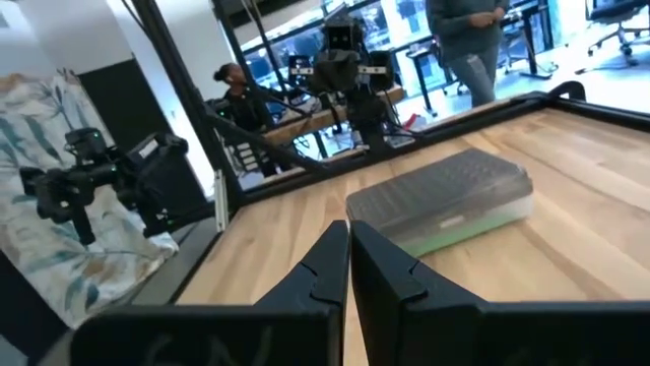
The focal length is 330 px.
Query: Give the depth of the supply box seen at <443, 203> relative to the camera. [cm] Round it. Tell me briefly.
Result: Roughly 38 cm from the viewpoint.
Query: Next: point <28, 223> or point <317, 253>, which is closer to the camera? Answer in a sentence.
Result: It's point <317, 253>.
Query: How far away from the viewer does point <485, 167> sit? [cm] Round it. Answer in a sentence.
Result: I'd estimate 41 cm.
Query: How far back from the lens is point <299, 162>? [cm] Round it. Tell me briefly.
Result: Roughly 82 cm.
